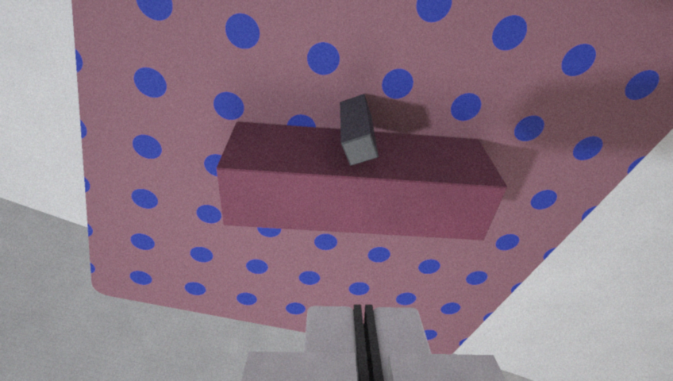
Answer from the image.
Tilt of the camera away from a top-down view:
37 deg
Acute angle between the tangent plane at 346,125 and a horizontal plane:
90 deg
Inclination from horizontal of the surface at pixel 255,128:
90 deg
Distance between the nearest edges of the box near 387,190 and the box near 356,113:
5 mm
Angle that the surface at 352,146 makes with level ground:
1 deg
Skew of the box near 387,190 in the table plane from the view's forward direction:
85 deg
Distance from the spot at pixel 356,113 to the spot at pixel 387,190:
49 mm
